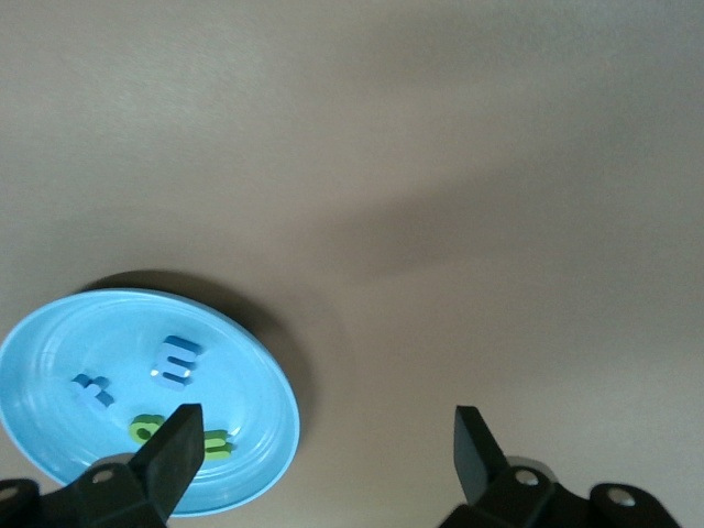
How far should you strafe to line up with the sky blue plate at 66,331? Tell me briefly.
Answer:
Something like 17.9 centimetres to the left.
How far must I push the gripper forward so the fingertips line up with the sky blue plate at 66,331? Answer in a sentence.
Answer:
I'd say 11.3 centimetres.
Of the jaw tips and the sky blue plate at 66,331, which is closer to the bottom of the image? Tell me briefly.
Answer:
The jaw tips are closer to the bottom edge than the sky blue plate at 66,331.
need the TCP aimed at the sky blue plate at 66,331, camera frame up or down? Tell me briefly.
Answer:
Up in the wrist-cam view.
